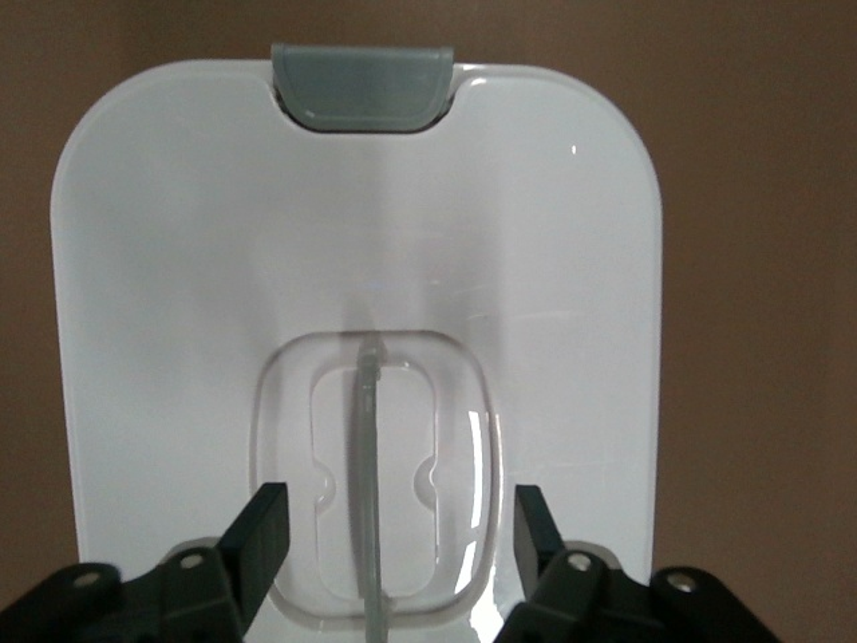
To point the jaws dead-on at the grey clip, how much should they move horizontally and vertically in the gripper frame? In inches, please. Number only. Positive means right and up. [-1.0, 5.7]
Project the fingertip-to-grey clip vector onto the approach axis: how long is it? In inches, please. Number only. 1.3
